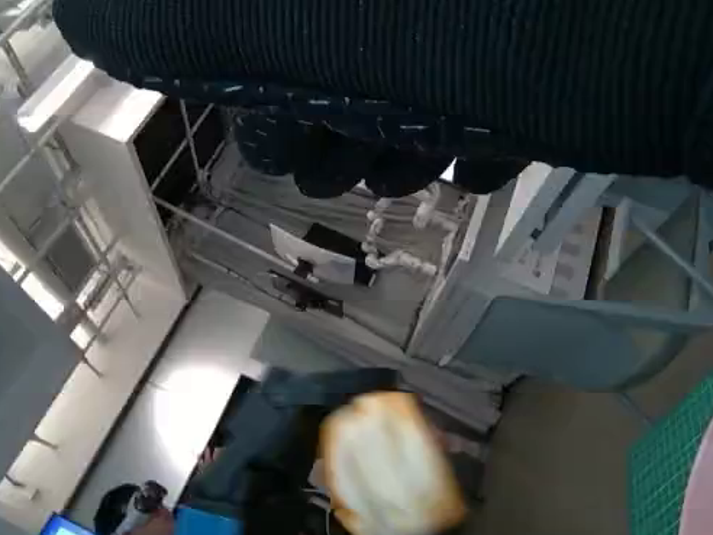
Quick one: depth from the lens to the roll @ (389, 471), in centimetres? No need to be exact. roughly 19 centimetres
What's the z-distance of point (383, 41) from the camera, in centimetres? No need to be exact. roughly 7 centimetres
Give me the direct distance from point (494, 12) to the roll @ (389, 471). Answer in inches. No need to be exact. roughly 6 inches
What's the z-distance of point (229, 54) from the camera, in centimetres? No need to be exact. roughly 8 centimetres
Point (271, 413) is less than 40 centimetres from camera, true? yes
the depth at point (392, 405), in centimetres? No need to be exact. roughly 20 centimetres
